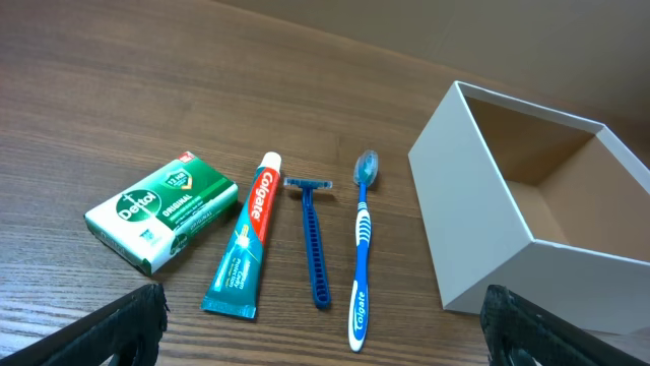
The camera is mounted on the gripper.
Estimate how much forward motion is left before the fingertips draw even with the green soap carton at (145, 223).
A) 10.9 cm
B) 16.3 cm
A
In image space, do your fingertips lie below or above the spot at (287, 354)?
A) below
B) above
B
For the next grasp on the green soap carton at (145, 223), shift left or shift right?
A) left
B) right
A
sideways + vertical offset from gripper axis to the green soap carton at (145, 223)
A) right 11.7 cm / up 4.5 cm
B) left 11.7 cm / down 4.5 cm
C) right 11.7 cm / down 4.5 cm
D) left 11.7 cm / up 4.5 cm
B
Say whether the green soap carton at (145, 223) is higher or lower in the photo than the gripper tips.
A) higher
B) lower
A
